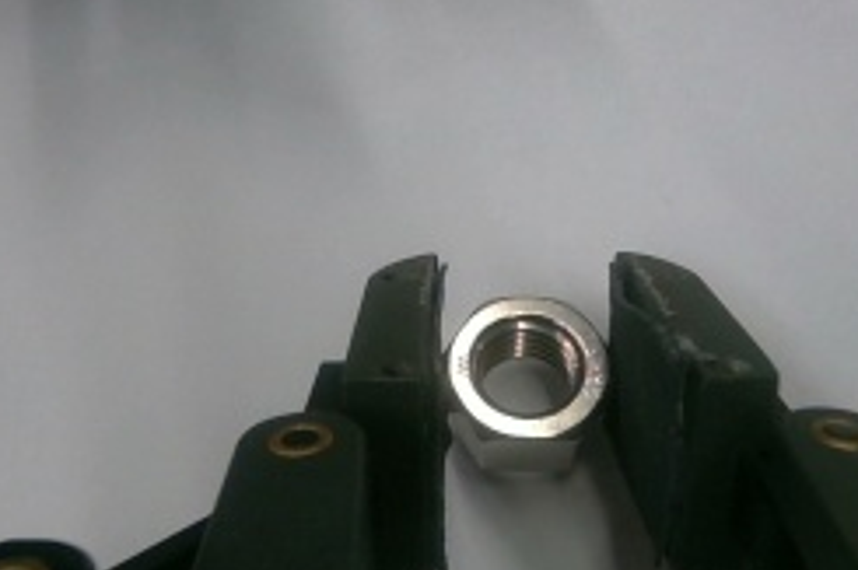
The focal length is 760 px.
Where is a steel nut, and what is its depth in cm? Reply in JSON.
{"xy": [520, 330], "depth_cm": 9.5}
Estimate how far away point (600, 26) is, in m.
0.15
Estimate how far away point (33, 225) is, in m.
0.15
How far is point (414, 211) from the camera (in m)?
0.13
